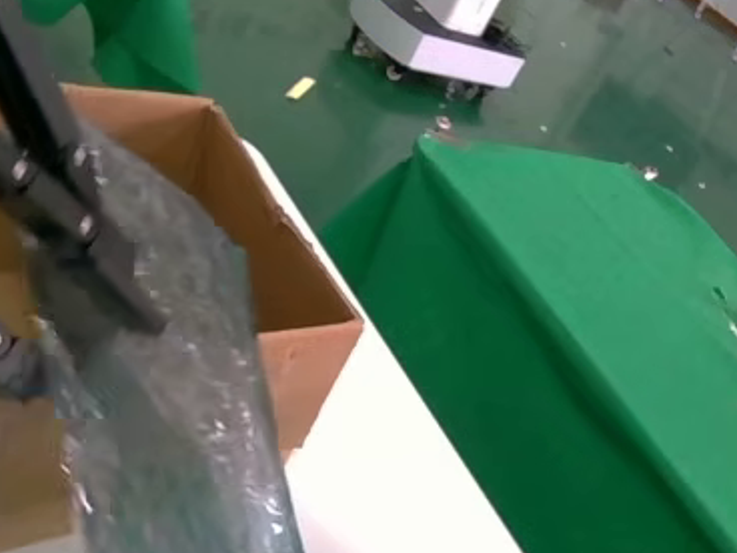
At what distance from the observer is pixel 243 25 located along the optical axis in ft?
9.994

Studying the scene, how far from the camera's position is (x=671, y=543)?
2.656 ft

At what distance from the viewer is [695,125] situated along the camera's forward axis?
4.807 meters

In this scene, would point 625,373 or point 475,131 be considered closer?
point 625,373

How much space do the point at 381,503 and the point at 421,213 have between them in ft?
2.024

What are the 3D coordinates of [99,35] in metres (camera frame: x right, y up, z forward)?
(-0.488, 0.437, 1.478)

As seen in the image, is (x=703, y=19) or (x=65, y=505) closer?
(x=65, y=505)

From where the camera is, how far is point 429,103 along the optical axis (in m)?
3.282

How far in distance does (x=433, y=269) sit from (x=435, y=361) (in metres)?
0.131

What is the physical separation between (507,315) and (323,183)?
1490 mm

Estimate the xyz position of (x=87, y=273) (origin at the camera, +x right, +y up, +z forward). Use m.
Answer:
(-0.102, 0.001, 0.292)

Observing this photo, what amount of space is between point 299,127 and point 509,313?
1766 millimetres

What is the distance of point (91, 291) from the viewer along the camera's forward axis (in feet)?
0.987

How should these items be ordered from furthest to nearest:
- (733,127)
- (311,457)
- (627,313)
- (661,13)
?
(661,13) → (733,127) → (627,313) → (311,457)

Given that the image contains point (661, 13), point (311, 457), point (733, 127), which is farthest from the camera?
point (661, 13)

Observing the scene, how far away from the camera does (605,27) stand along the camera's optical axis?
222.40 inches

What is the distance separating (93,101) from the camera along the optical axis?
0.552 m

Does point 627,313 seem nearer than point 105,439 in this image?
No

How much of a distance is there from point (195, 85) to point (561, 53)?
369.5cm

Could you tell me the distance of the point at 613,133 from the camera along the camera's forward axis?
158.23 inches

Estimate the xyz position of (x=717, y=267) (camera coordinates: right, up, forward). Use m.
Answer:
(0.593, 0.015, 1.302)

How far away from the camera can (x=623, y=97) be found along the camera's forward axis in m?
4.582

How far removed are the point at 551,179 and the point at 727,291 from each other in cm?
34.0
